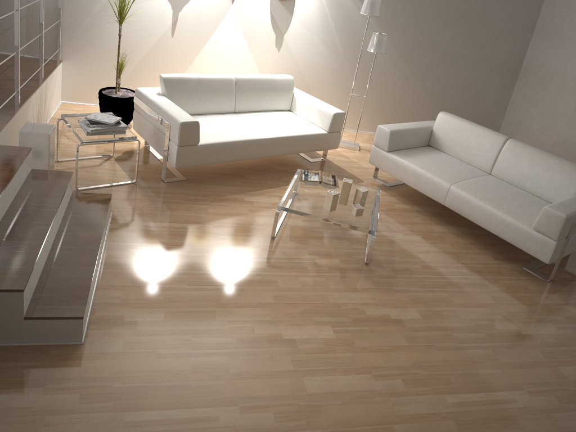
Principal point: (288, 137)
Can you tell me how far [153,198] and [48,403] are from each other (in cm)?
182

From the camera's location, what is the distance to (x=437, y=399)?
93.9 inches

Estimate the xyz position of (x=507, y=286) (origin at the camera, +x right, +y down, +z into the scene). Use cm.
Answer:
(154, 104, 345)

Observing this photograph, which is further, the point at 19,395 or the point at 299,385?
the point at 299,385

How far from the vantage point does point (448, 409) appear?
7.68ft

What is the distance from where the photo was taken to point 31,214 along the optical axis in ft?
8.87

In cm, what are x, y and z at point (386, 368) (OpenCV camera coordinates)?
(50, 118, 251)

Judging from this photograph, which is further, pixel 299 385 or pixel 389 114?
pixel 389 114

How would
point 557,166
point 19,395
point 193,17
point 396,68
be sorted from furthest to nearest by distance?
1. point 396,68
2. point 193,17
3. point 557,166
4. point 19,395

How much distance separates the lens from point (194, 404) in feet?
6.96

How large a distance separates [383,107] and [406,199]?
190cm

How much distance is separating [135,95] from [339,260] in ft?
7.50

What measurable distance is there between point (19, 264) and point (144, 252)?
2.80ft

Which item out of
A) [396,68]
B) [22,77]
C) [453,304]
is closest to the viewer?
[453,304]

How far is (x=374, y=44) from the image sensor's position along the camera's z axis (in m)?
5.14

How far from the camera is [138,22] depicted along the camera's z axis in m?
5.17

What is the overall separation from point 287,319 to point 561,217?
202 centimetres

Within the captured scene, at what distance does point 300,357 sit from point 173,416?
691mm

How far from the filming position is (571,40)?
18.5 feet

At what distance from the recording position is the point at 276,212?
11.2ft

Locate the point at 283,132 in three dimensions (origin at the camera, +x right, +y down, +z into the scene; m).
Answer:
(-0.04, -0.04, 4.46)

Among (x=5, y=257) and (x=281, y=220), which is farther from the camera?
(x=281, y=220)

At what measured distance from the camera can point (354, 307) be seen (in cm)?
292
